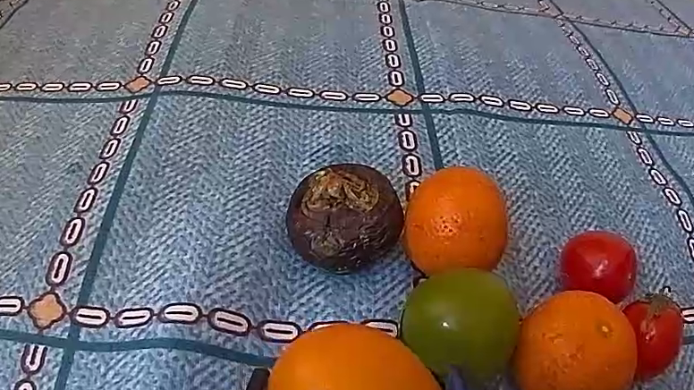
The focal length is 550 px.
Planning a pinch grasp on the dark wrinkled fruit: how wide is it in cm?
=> 3.9
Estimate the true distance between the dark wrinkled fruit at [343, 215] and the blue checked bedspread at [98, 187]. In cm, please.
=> 9.9
